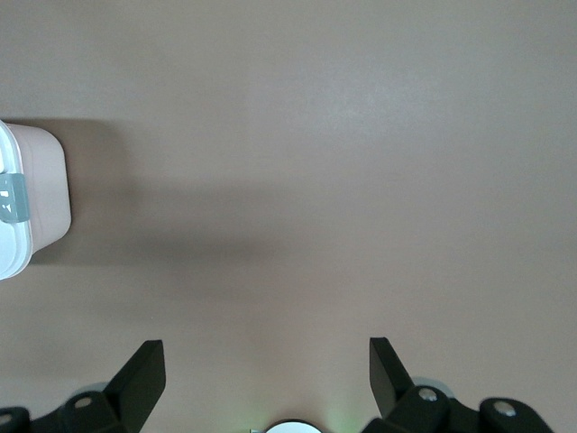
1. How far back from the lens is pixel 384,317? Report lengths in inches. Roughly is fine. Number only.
25
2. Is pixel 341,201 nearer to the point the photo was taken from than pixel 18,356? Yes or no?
Yes.
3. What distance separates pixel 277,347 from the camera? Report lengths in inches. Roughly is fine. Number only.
26
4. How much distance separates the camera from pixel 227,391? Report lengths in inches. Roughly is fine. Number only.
27
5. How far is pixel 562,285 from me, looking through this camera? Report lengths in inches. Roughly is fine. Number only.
24
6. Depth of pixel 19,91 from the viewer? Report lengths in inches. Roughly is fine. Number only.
23
